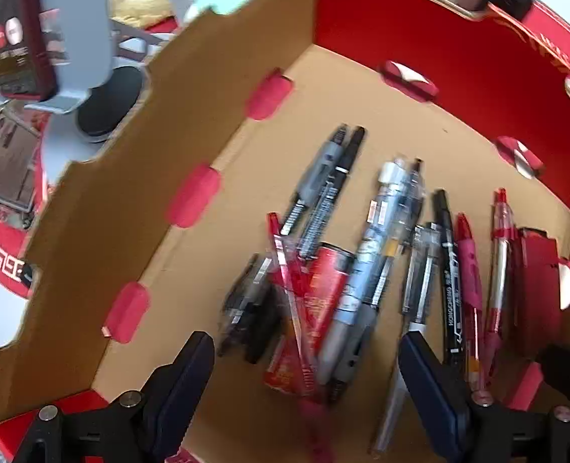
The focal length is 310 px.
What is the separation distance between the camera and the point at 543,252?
0.129 meters

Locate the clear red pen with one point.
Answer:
[298,316]

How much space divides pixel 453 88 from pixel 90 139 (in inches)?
9.39

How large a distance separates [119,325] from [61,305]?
2.07 inches

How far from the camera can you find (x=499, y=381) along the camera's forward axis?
0.441 ft

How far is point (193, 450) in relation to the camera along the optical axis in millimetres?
137

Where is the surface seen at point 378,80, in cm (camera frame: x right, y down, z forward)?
(5.9, -10.0, 17.8)

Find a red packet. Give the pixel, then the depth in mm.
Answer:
(321, 295), 142 mm

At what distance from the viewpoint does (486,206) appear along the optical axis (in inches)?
6.20

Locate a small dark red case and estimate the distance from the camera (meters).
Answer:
(537, 285), 0.126 meters

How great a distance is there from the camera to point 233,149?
0.563 ft

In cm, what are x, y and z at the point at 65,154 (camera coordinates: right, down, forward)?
(-16.2, -6.0, 18.0)

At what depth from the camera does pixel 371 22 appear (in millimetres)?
145

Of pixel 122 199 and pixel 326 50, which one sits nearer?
pixel 122 199

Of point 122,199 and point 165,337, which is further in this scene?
point 165,337

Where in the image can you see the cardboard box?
(122,235)

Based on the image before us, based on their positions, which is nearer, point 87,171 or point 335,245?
point 87,171

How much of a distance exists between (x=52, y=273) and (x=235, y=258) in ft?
0.299

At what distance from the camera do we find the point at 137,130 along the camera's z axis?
105 mm

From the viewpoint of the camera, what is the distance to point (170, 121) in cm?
12.0

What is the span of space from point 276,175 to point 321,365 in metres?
0.101
